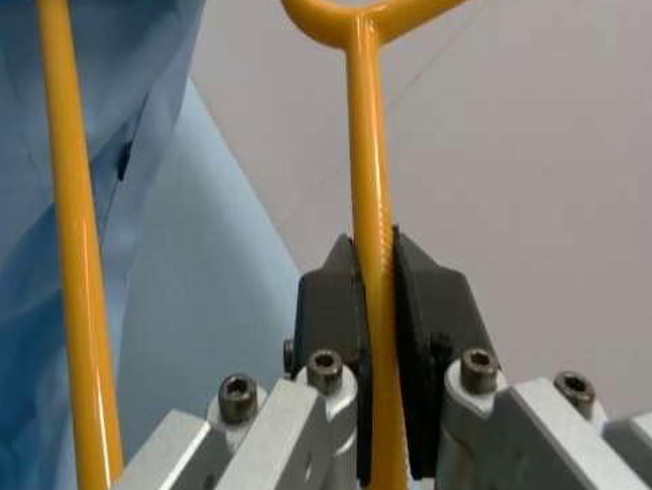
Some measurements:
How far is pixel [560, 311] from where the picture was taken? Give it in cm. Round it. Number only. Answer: 53
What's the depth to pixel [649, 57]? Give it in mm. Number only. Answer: 551
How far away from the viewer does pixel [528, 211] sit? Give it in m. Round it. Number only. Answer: 0.55
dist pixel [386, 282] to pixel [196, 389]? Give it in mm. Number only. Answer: 453
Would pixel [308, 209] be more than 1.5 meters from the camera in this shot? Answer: no
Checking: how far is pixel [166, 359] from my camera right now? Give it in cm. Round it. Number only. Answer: 54
